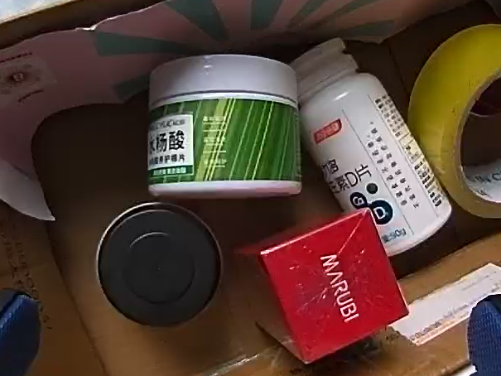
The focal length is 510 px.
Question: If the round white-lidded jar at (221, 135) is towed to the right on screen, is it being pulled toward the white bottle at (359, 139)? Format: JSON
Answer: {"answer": "yes"}

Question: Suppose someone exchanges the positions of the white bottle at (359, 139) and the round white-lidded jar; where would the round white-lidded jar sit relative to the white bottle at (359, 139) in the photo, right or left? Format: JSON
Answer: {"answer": "right"}

